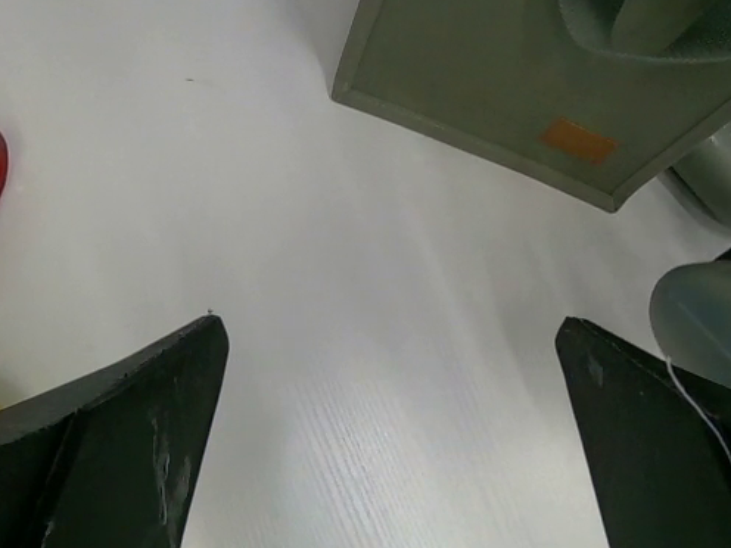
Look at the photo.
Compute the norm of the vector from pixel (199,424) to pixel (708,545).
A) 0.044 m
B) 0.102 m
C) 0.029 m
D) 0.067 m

B)

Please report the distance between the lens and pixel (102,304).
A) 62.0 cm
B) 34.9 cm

B)

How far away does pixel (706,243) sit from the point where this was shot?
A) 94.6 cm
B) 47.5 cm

B)

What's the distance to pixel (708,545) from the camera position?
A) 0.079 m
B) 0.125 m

A)

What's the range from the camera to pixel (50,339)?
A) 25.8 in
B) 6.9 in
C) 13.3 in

C)

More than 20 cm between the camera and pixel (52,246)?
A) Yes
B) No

A)

